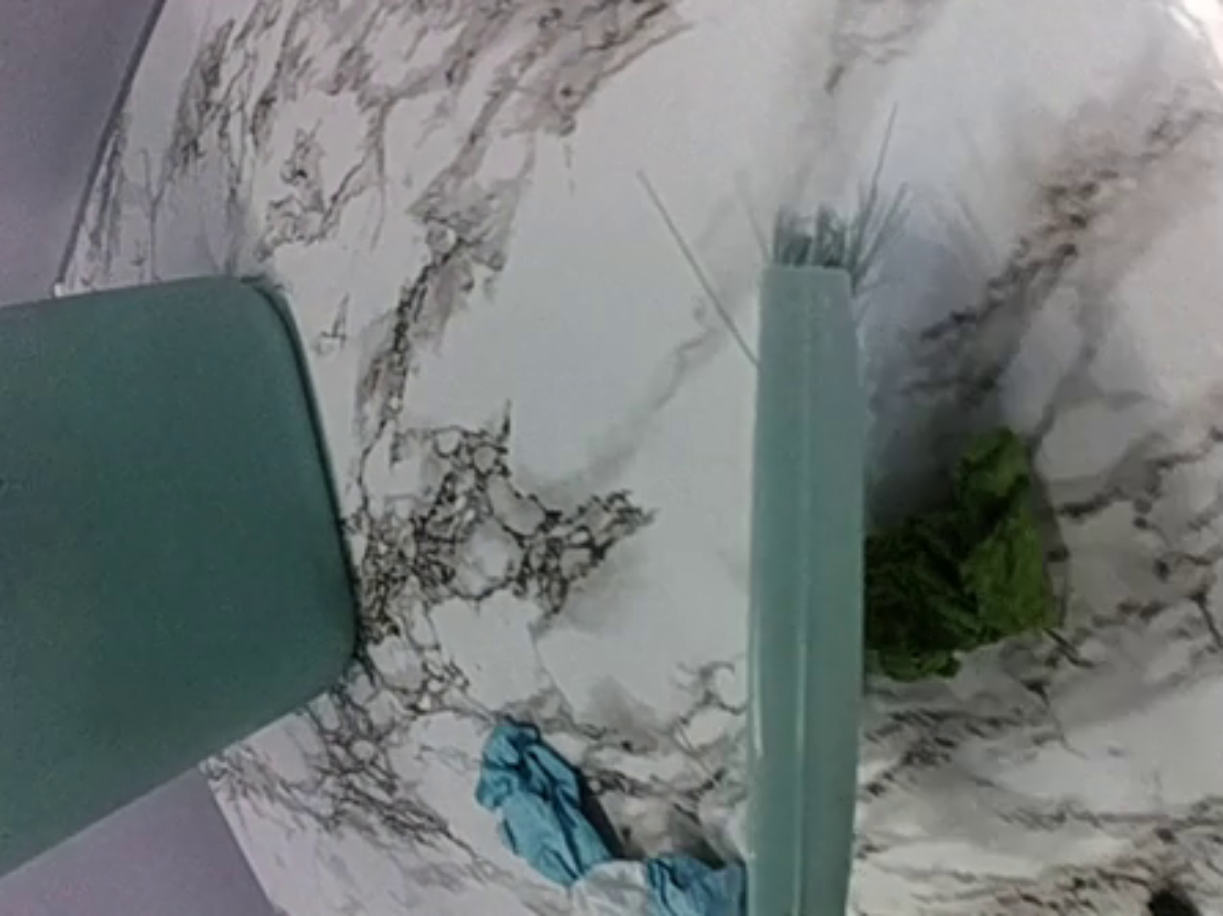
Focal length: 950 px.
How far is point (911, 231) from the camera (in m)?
0.177
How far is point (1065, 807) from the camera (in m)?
0.196
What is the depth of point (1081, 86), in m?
0.149
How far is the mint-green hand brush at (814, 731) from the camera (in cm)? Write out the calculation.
Real size ≈ 1.1 cm
Edge pixels: (748, 730), (855, 732)
Apparent size = √((855 − 748)² + (732 − 730)²) = 107 px
Depth = focal length × real size / apparent size = 950 × 1.1 / 107 = 9.8 cm
